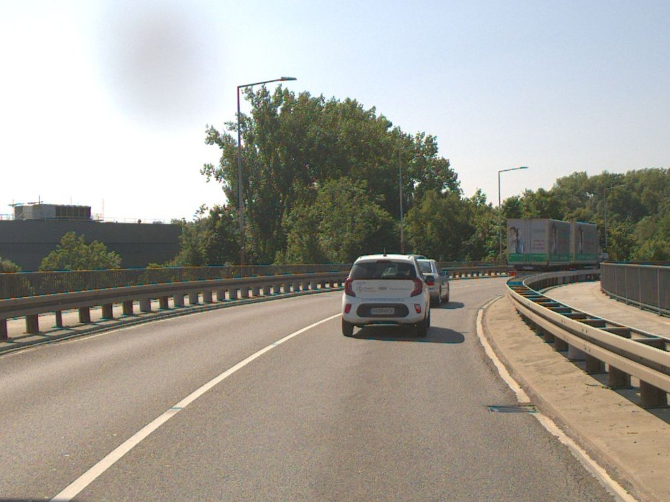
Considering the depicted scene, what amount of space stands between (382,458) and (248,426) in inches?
67.8

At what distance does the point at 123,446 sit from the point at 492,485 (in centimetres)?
296

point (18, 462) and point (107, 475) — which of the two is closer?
point (107, 475)

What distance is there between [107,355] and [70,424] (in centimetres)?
591

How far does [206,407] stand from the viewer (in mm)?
9905

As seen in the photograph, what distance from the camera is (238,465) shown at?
725 cm

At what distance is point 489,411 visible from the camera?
9882 mm

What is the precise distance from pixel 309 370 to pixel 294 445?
5024 mm

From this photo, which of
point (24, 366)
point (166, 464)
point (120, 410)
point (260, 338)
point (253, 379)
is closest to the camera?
point (166, 464)

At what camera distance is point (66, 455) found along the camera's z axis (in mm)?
7505

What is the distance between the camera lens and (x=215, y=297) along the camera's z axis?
109ft

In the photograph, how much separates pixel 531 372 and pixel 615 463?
5287 millimetres

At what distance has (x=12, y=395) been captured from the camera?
35.1 ft

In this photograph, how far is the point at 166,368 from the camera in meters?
13.3

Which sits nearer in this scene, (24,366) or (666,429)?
(666,429)

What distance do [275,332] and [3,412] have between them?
9780 mm

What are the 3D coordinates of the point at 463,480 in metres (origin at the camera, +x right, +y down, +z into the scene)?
(0.90, 1.53, 6.87)

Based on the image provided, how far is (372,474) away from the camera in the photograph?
6900 mm

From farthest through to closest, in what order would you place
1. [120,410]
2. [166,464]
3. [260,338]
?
[260,338] → [120,410] → [166,464]

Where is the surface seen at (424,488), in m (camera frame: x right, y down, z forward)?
(0.59, 1.50, 6.51)

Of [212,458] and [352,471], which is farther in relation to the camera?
[212,458]

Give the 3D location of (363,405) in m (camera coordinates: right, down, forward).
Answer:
(0.29, 1.51, 10.05)

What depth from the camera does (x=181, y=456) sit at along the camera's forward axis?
745 cm
